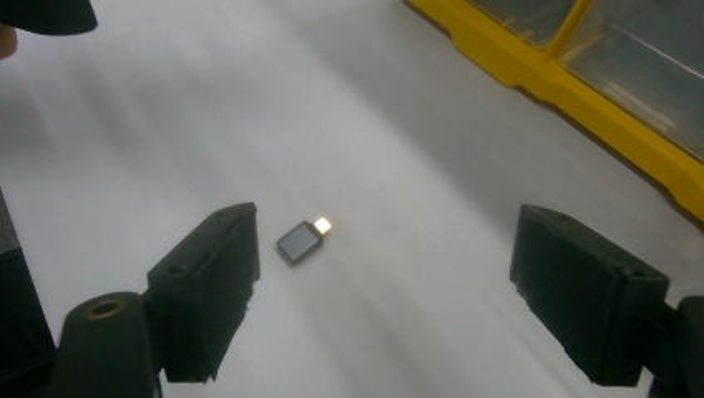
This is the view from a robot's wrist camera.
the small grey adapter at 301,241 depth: 7.0in
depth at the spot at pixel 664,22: 6.8in
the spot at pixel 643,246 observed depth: 7.4in
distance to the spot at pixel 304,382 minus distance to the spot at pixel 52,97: -2.7in
